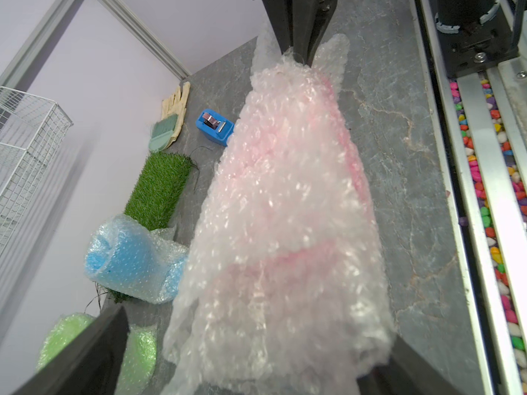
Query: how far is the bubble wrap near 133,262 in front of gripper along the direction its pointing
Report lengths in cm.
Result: 23.7 cm
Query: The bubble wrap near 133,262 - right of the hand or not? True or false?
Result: false
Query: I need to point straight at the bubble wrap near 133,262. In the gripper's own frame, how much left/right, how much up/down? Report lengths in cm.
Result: left: 15.4 cm, down: 20.7 cm
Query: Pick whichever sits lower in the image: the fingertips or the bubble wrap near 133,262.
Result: the fingertips
